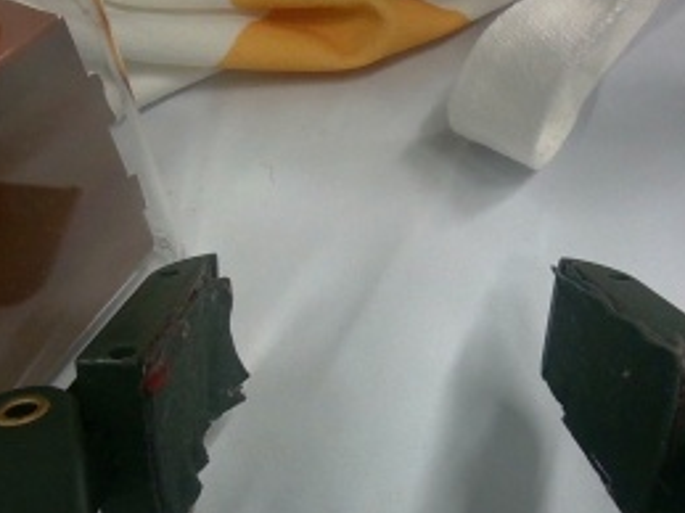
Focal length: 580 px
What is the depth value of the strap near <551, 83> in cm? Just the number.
10.9

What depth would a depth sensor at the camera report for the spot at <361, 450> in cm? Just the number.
10.7

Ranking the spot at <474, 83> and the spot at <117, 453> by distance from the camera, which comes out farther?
spot at <474, 83>

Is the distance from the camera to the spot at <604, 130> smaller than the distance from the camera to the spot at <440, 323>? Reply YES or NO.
NO

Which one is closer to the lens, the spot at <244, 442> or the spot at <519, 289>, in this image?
spot at <244, 442>

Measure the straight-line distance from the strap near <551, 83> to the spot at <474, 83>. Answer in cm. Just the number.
1.9

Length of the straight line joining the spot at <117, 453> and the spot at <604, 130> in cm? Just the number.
14.8

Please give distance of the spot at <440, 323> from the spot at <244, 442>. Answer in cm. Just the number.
4.7

